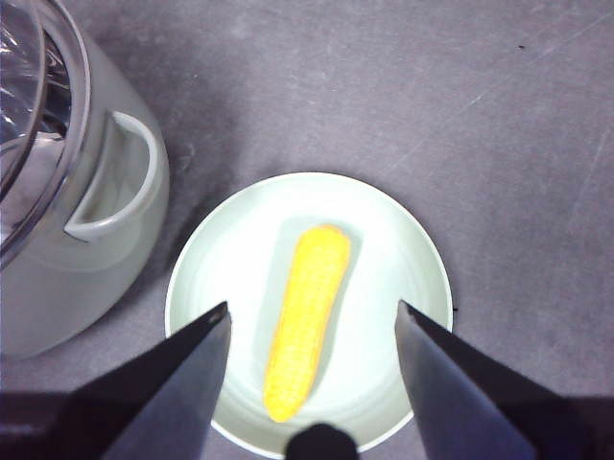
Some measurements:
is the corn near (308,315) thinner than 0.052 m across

yes

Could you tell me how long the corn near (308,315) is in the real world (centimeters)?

14 cm

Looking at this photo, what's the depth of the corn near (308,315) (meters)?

0.29 m

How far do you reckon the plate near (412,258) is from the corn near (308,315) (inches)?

4 in

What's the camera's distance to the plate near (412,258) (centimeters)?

32 cm

